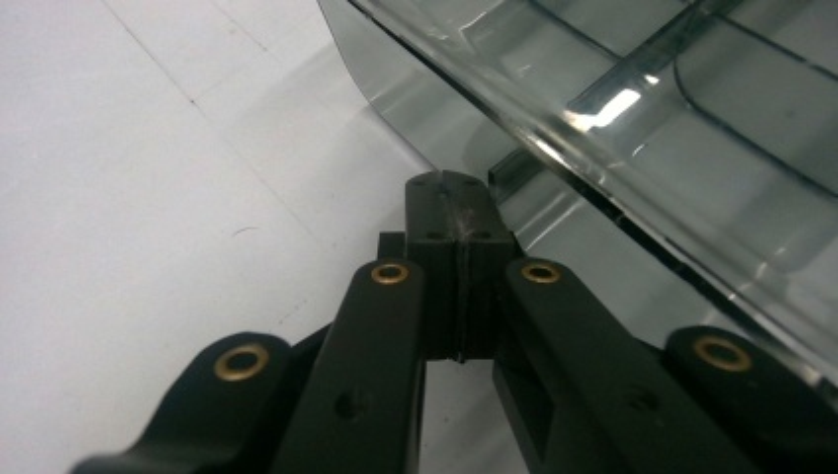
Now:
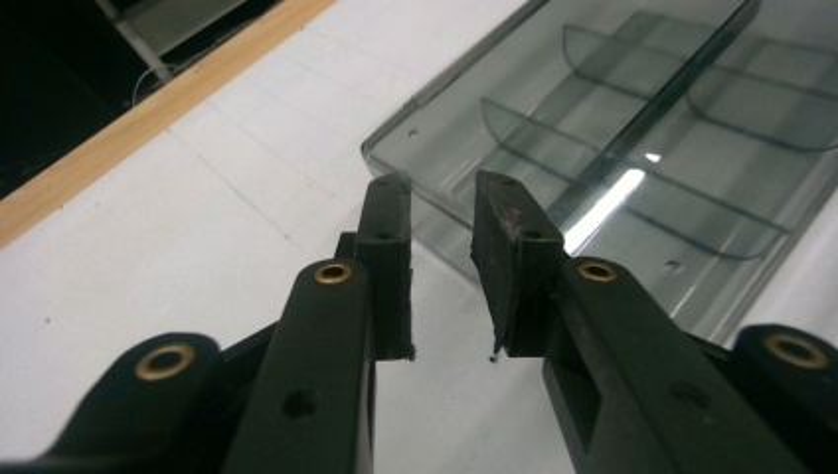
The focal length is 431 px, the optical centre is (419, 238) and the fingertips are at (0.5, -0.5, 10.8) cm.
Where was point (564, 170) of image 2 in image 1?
[612, 43]
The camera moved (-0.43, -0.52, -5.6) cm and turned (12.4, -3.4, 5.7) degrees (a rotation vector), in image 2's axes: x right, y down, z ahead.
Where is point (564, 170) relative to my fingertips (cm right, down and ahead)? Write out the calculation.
Match in image 1: (612, 43)
Lens distortion: small
Without the rotation = (612, 43) rotated by (-12.4, 3.4, -5.7) degrees = (613, 125)
Parallax in x = 613 - 564 = 49 px
Pixels from centre = 613 - 419 = 194 px
Depth = (focal length * move right - pixels from centre * move ahead) / parallax = (431 * (-0.43) - 194 * (-5.6)) / 49 = (-185.33 - (-1086.4)) / 49 = 901.07 / 49 = 18.4 cm
Right of the camera = (x - centre x) * depth / focal length = (564 - 419) * 18.4 / 431 = 6.2 cm
Down from the camera = (y - centre y) * depth / focal length = (170 - 238) * 18.4 / 431 = -2.9 cm
Offset = (right, down, depth) - fingertips = (6.2, -2.9, 18.4) - (0.5, -0.5, 10.8) = (5.7, -2.4, 7.6) cm
Between the fingers? no
